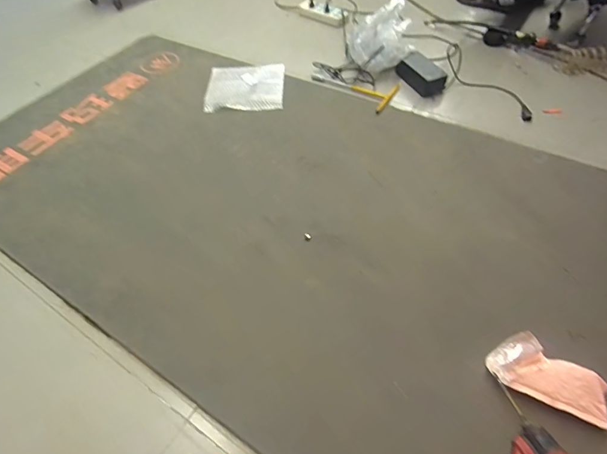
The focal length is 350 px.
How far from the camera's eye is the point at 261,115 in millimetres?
1213

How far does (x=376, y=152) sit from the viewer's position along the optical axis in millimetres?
1072

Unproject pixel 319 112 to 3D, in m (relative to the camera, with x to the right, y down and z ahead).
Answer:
(0.055, -0.404, 1.242)

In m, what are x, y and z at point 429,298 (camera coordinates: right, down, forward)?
(0.256, 0.146, 0.730)

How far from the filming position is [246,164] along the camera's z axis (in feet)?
3.404

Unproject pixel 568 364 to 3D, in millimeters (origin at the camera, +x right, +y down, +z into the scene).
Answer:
(472, 246, 646)

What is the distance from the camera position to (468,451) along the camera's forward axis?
0.589 m

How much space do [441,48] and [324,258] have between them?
1.296 m

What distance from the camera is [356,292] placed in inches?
30.17

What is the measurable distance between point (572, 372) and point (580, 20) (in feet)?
5.822

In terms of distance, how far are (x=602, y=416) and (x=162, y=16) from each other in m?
2.390

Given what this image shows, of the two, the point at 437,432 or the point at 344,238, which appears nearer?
the point at 437,432

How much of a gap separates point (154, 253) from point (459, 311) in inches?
27.48

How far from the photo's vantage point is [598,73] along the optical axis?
1.441m

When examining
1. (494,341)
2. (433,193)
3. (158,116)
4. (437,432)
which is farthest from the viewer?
(158,116)

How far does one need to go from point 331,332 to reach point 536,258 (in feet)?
1.695

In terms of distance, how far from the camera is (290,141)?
1.124m

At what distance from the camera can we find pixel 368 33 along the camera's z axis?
133.1 cm

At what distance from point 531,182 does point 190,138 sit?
1016 mm

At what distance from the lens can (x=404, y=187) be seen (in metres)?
0.970

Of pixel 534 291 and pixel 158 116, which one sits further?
pixel 158 116

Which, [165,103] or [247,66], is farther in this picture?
[247,66]

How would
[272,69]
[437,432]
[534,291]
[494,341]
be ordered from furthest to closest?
[272,69] → [534,291] → [494,341] → [437,432]
